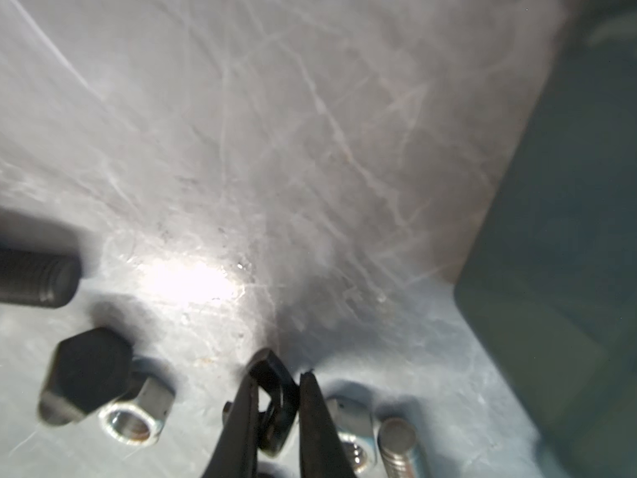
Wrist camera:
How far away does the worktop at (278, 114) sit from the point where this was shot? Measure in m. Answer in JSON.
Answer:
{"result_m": 0.071}
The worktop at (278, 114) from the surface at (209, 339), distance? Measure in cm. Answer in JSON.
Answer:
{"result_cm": 7.6}
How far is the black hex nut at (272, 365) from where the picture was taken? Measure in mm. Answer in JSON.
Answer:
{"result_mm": 91}
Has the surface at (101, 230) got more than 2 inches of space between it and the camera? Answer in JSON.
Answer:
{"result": true}
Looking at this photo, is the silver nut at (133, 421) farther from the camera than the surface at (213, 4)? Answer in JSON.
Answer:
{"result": true}
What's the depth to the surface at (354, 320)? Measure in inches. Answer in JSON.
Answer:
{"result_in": 3.8}
